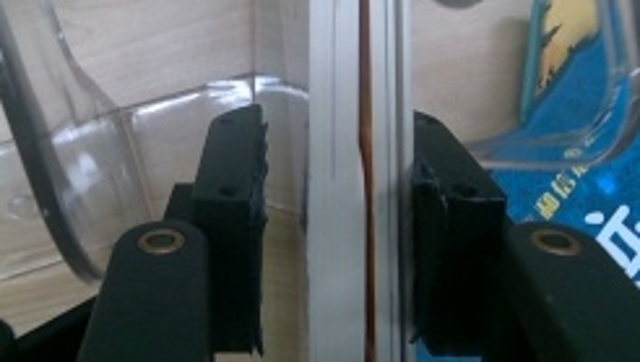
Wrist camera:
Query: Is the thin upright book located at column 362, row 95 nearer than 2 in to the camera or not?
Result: no
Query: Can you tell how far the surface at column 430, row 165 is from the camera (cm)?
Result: about 8.8 cm
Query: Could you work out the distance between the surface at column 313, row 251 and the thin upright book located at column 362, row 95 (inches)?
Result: about 1.0 in
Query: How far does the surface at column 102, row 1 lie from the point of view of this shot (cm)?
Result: about 19.7 cm
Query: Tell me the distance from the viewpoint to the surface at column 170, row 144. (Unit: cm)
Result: about 20.2 cm
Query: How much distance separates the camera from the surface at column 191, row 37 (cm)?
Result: about 20.4 cm
